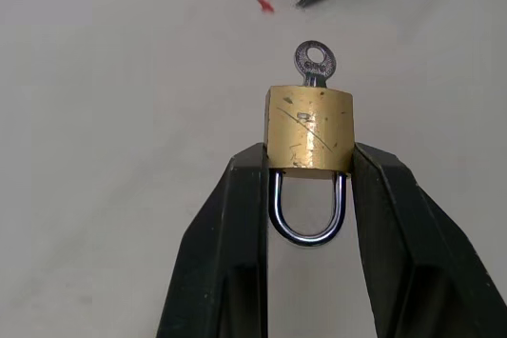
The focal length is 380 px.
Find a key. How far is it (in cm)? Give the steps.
Position in the image: (313, 62)
Edges: (295, 63), (336, 63)
Apparent span = 336 - 295 = 41 px
Real span ≈ 1.1 cm
Distance = focal length · real span / apparent span = 380 · 1.1 / 41 = 10.2 cm
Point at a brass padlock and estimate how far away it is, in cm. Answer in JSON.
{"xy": [309, 127], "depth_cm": 9.4}
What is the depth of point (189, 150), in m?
0.165
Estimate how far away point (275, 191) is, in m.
0.095
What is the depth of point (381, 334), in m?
0.071
